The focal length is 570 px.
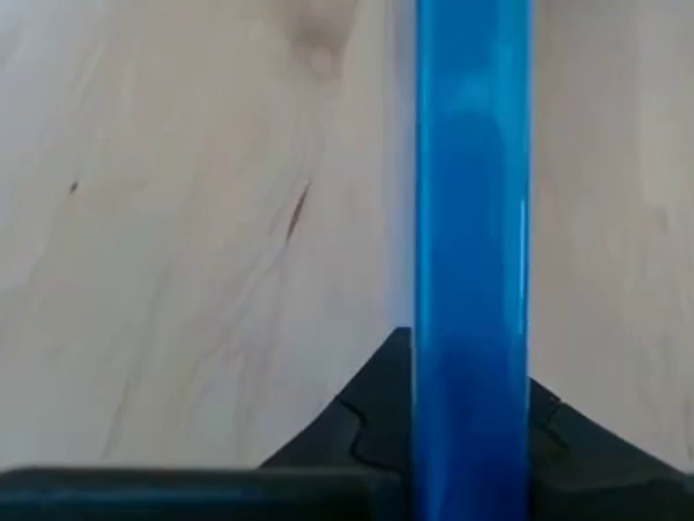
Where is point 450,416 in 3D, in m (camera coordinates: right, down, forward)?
(0.010, 0.015, 0.054)

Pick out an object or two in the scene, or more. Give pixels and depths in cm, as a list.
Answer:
- blue strip [472,131]: 5.4 cm

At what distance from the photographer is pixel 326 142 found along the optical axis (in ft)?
0.722

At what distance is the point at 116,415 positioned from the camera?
0.180m

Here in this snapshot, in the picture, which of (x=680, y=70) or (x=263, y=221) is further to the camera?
(x=680, y=70)

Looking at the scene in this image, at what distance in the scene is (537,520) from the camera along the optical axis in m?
0.054

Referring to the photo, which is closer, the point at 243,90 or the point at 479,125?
the point at 479,125

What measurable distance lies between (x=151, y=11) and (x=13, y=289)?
4.88 inches

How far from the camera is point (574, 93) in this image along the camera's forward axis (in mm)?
238

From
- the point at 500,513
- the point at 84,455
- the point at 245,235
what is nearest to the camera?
the point at 500,513

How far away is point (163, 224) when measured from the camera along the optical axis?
20.4 centimetres

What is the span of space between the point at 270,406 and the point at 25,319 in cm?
8.6

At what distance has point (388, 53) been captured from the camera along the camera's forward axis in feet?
0.777

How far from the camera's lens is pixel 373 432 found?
65 millimetres

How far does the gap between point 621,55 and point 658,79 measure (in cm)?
1.9

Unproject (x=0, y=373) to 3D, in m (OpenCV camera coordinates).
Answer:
(-0.110, 0.036, 0.182)

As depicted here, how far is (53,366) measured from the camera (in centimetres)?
18.4

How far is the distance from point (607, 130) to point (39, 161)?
0.733 ft
